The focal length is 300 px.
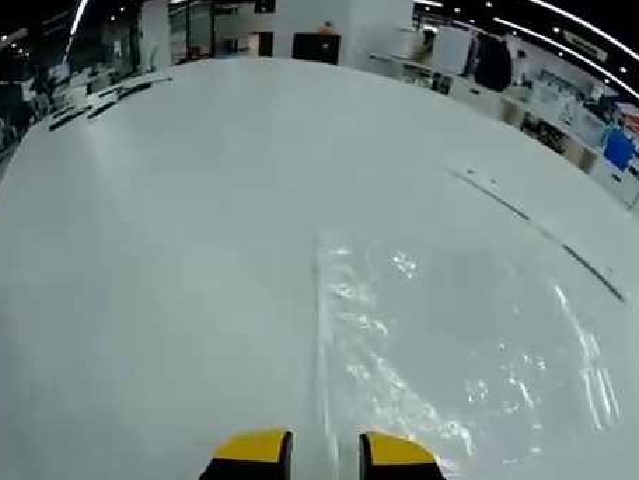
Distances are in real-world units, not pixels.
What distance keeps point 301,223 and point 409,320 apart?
11.7 cm

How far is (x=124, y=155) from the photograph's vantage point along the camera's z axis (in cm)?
35.9

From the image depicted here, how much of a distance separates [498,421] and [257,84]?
0.81 meters

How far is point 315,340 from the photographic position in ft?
0.54

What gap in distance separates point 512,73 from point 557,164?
1634 millimetres

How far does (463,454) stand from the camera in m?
0.11

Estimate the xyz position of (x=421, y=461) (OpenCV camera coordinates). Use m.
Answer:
(0.032, 0.067, 0.069)

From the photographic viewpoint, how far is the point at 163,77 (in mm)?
947

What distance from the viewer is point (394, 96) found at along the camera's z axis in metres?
0.71

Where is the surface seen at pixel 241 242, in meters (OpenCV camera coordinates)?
(-0.060, 0.001, 0.223)

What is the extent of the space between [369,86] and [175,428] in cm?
88.0

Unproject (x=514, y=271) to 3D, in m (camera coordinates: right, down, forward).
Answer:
(0.179, 0.022, 0.228)

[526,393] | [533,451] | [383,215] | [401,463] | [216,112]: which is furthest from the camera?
[216,112]

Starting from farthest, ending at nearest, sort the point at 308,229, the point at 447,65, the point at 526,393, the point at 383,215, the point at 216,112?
the point at 447,65, the point at 216,112, the point at 383,215, the point at 308,229, the point at 526,393

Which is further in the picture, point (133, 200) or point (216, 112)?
point (216, 112)

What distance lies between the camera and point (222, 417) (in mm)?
123

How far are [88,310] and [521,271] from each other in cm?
36.2

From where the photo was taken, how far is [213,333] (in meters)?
0.16

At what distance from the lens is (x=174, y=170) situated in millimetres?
313

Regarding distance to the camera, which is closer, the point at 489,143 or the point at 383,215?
the point at 383,215

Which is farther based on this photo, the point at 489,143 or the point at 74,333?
the point at 489,143

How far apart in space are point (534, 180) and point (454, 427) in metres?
0.48

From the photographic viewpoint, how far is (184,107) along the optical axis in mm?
537
